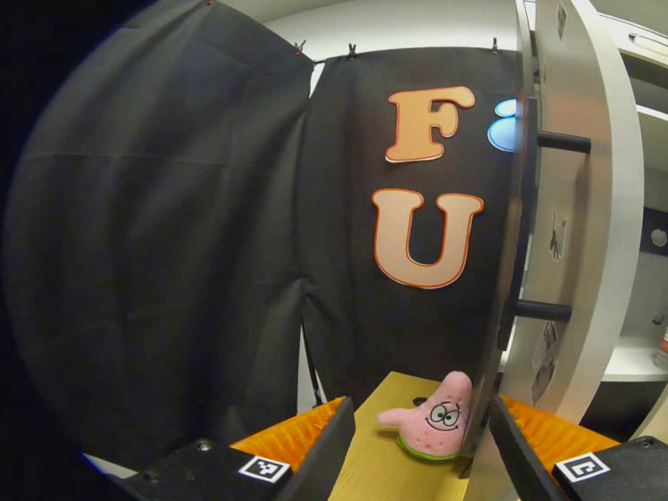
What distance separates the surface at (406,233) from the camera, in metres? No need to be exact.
Approximately 0.82m

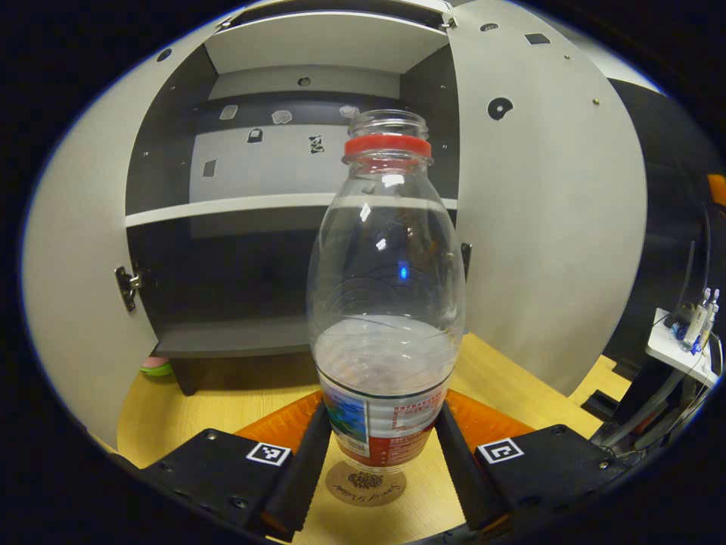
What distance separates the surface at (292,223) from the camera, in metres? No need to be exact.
Approximately 0.48m

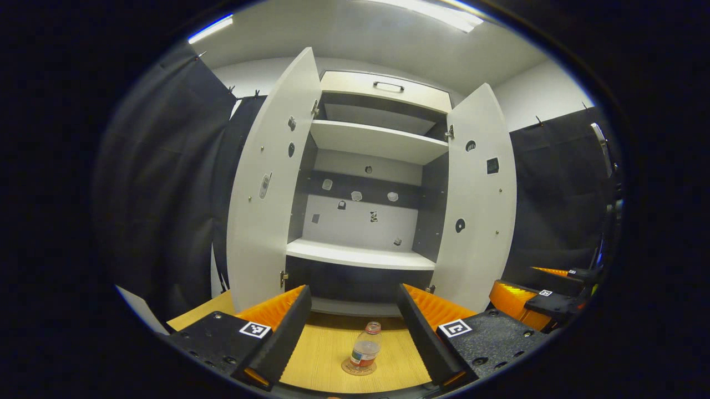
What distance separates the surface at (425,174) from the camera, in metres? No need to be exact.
Approximately 0.74m

